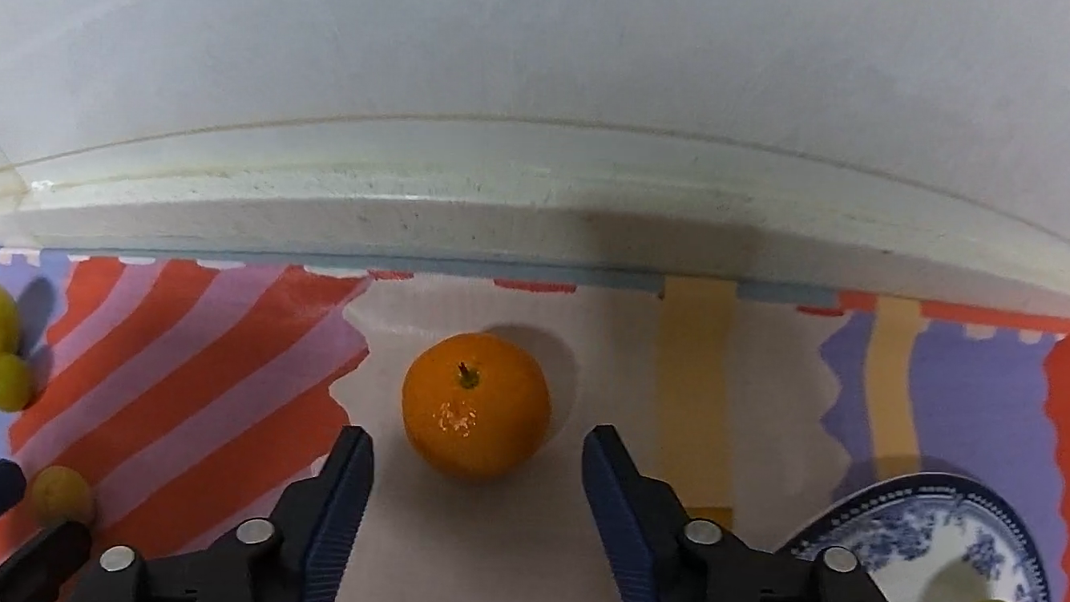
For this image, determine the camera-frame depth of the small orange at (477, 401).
11.9 cm
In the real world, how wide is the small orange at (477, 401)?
3.9 cm
